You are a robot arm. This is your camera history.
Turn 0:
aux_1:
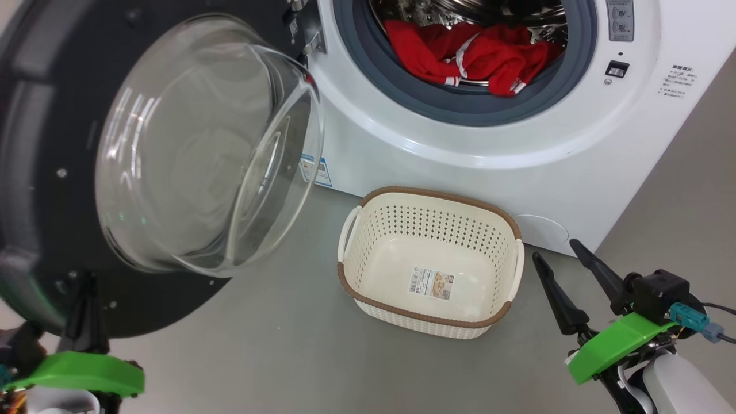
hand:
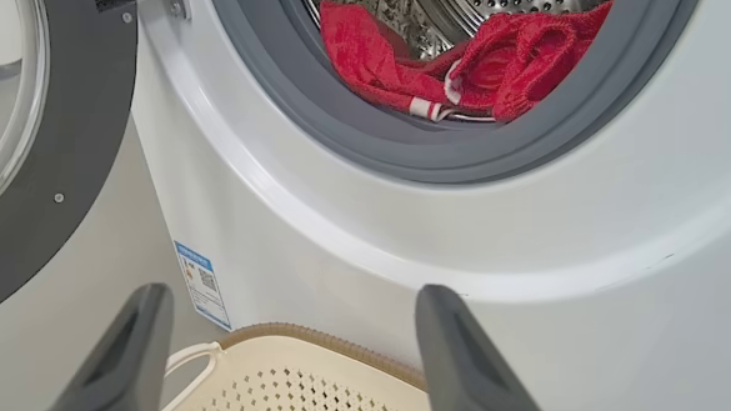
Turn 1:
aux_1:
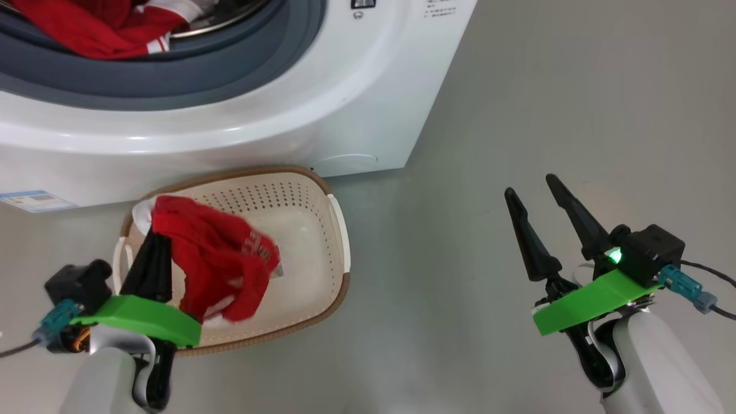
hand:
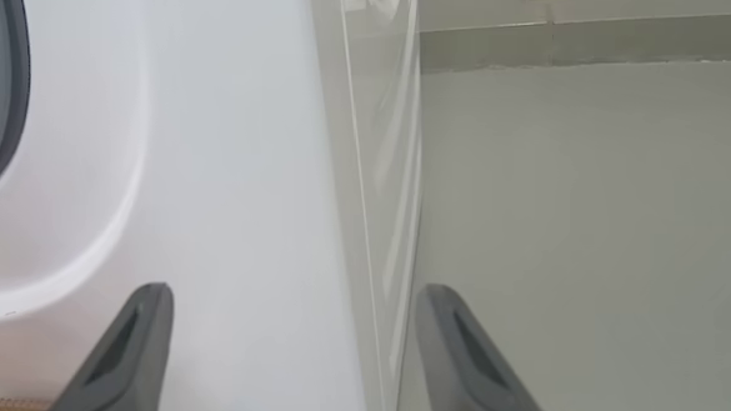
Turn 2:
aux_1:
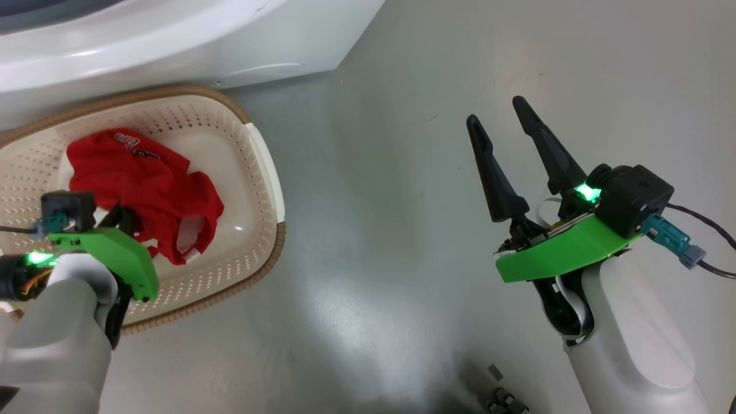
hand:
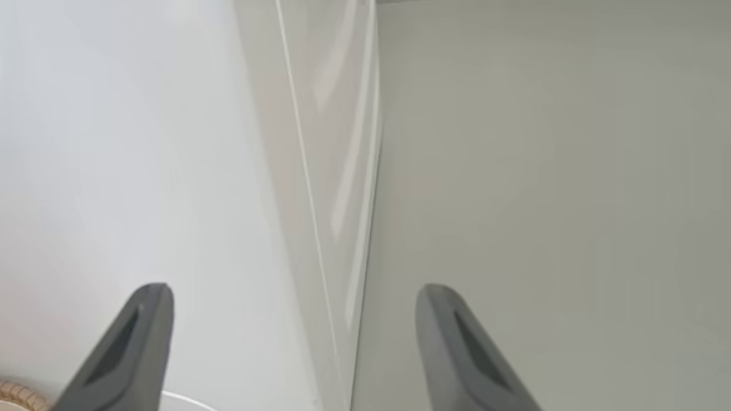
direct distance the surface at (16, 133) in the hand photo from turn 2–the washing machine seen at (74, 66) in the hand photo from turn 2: 4 centimeters
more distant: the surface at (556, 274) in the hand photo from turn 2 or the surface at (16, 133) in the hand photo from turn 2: the surface at (556, 274) in the hand photo from turn 2
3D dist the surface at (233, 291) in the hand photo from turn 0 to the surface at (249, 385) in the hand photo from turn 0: 11 centimeters
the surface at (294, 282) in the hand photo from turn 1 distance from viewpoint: 29 centimeters
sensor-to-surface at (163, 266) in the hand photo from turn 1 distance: 29 centimeters
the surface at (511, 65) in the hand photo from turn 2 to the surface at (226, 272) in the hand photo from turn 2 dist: 58 centimeters
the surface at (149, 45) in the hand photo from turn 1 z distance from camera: 22 centimeters
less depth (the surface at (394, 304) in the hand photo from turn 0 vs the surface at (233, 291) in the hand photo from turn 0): the surface at (394, 304) in the hand photo from turn 0
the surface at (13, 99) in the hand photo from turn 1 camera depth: 26 centimeters
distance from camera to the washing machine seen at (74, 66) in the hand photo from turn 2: 18 centimeters
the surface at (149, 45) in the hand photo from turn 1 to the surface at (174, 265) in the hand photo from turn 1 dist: 12 centimeters
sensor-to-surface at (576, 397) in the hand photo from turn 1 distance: 52 centimeters
